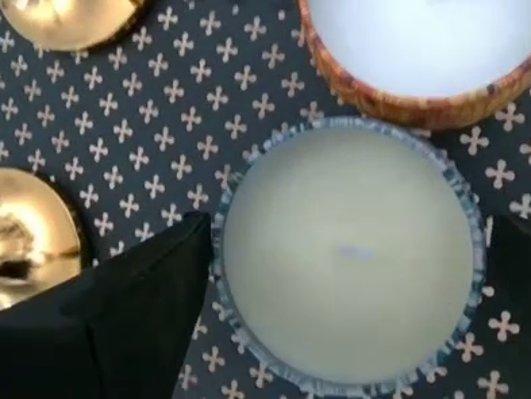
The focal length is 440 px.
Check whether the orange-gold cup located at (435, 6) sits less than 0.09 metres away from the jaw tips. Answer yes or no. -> Yes
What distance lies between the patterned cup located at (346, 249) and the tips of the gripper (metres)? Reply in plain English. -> Measured at the fingertips, my distance to the patterned cup located at (346, 249) is 0.01 metres.
